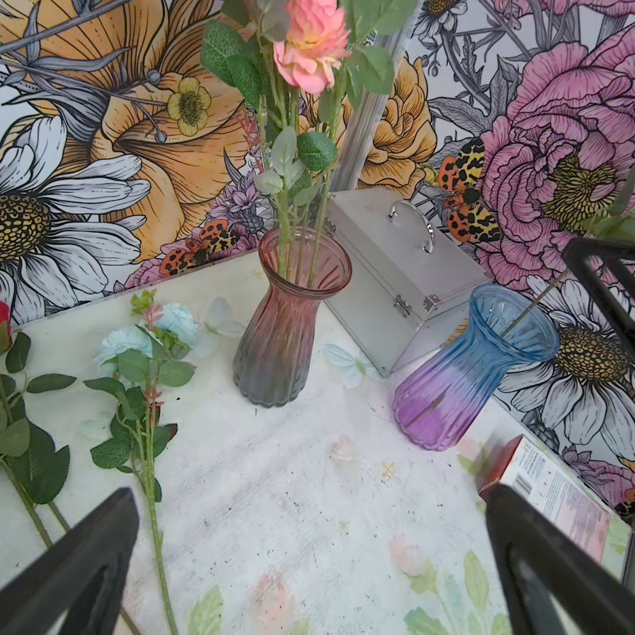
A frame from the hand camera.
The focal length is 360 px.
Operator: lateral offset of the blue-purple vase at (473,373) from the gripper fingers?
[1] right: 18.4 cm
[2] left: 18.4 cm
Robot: 1
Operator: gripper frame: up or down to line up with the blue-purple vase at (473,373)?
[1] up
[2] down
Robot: 2
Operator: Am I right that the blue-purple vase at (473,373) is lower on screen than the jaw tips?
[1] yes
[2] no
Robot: 2
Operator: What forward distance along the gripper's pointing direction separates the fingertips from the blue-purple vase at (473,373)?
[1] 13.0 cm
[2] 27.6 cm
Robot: 2
